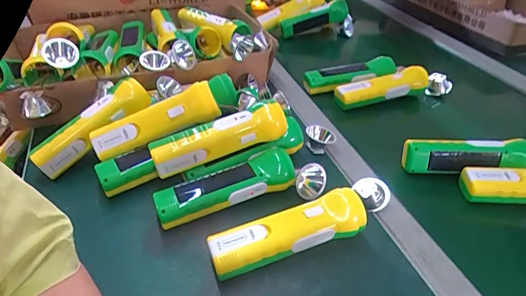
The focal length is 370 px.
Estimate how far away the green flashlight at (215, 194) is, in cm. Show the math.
Opposite edges: (156, 213), (292, 161)
True span ≈ 17.3 cm
Apparent span = √((292 − 156)² + (213 − 161)²) = 146 px
Depth = focal length × true span / apparent span = 370 × 17.3 / 146 = 43.8 cm
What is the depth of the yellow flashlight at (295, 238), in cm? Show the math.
Opposite edges: (211, 257), (364, 205)
True span ≈ 16.7 cm
Apparent span = √((364 − 211)² + (257 − 205)²) = 162 px
Depth = focal length × true span / apparent span = 370 × 16.7 / 162 = 38.1 cm
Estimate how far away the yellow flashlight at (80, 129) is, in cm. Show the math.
Opposite edges: (38, 168), (143, 86)
True span ≈ 17.5 cm
Apparent span = √((143 − 38)² + (168 − 86)²) = 133 px
Depth = focal length × true span / apparent span = 370 × 17.5 / 133 = 48.7 cm
